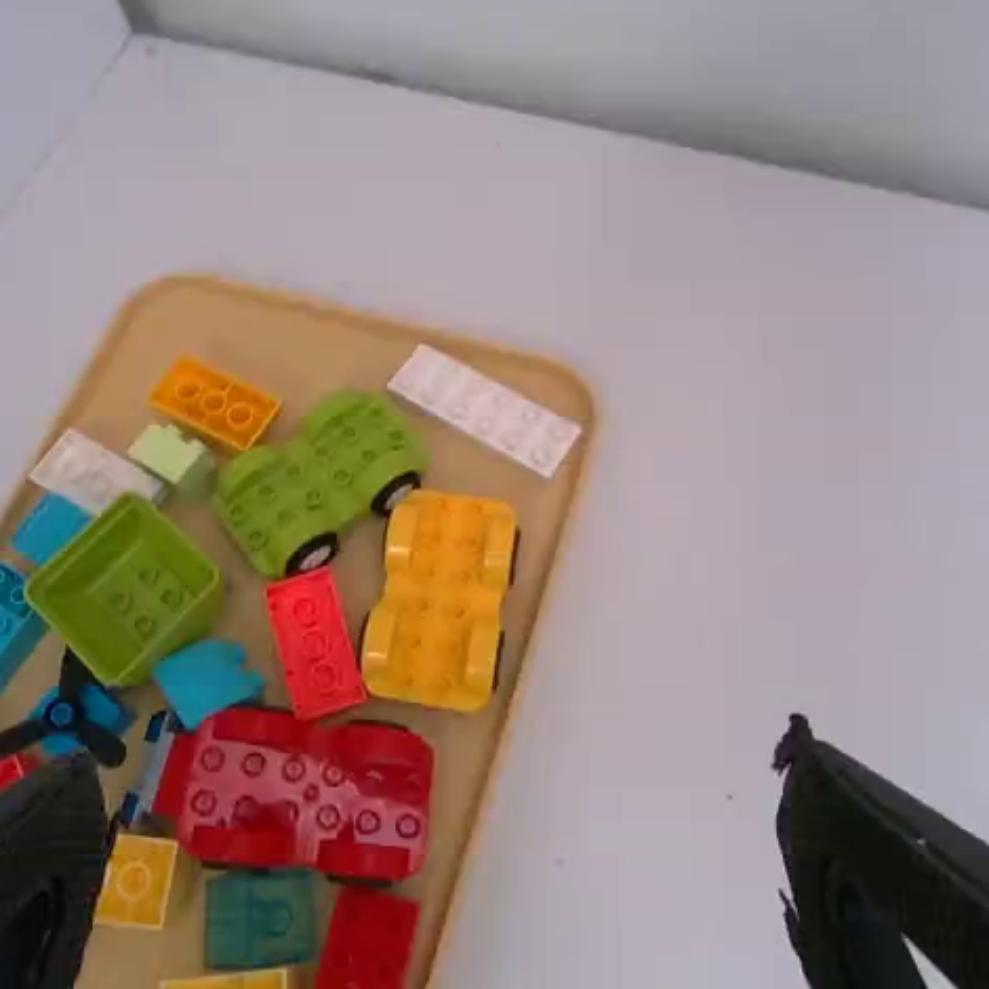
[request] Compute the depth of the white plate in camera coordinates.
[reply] around 407 mm
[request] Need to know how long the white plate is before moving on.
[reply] around 95 mm
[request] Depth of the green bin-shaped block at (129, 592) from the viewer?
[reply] around 366 mm
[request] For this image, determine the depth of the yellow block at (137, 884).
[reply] around 318 mm
